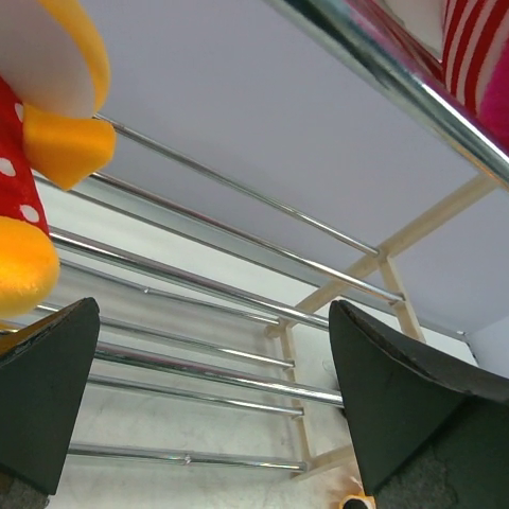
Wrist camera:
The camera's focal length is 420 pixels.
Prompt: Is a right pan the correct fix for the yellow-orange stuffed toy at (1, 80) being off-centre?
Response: no

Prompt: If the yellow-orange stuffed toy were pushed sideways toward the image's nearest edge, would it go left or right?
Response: left

